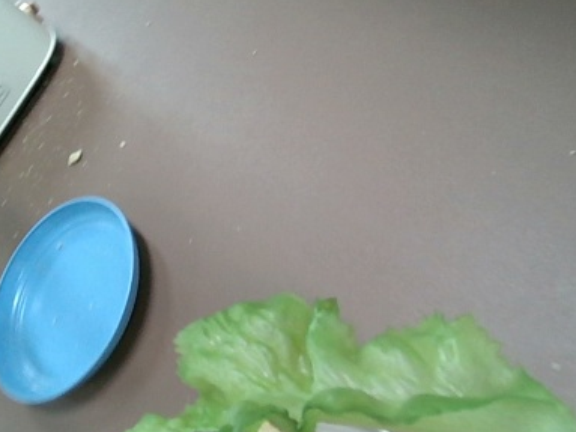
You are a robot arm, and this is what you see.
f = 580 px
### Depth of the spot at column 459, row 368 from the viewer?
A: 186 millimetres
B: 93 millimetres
A

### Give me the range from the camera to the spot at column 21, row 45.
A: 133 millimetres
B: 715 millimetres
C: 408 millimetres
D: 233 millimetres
B

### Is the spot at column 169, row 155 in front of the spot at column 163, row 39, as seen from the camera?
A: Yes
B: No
A

